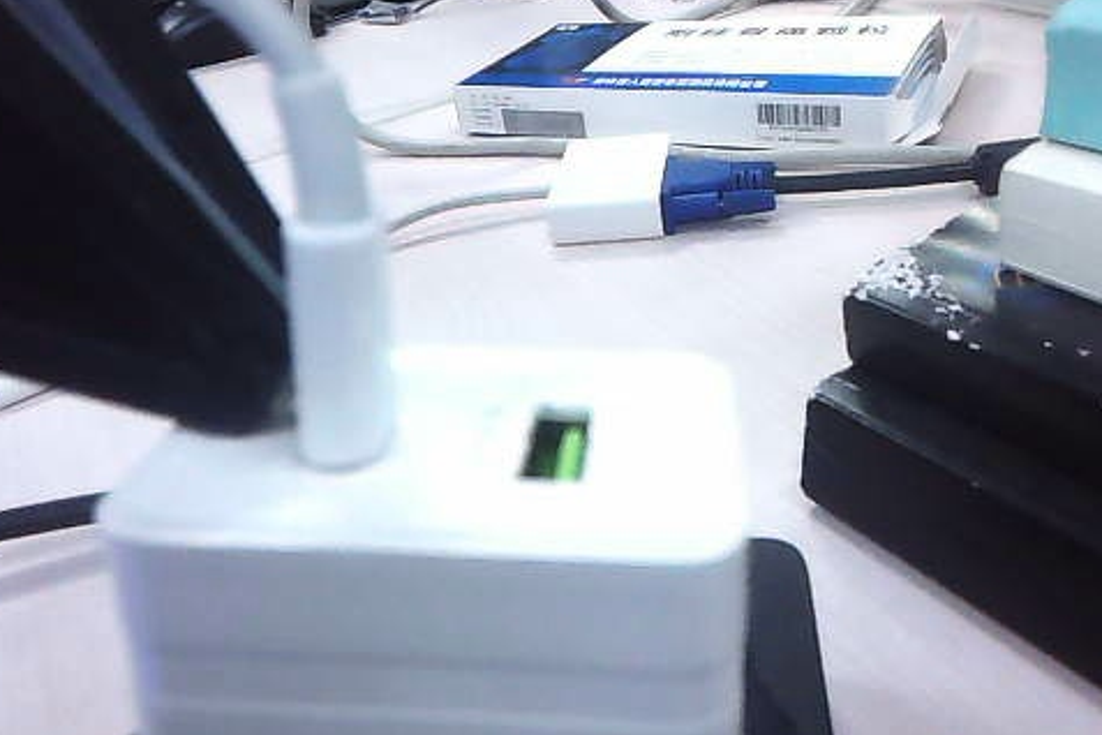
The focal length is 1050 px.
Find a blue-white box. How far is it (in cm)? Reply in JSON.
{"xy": [708, 79], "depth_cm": 41.6}
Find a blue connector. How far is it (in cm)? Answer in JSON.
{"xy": [715, 190], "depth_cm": 34.9}
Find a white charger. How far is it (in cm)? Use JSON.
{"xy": [437, 572], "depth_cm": 6.7}
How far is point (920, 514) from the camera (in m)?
0.197
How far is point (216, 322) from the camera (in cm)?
7.8
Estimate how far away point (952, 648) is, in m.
0.189
